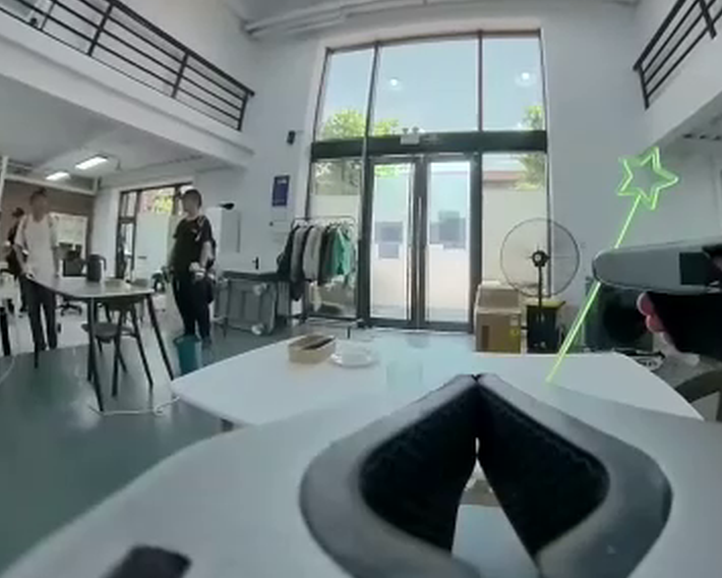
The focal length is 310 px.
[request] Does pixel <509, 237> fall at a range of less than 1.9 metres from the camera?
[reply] no
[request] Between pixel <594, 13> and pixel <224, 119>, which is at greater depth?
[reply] pixel <224, 119>
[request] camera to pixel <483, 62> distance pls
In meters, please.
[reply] 3.6 metres
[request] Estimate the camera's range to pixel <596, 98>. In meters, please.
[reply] 2.7 metres
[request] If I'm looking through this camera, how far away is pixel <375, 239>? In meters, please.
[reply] 4.6 metres
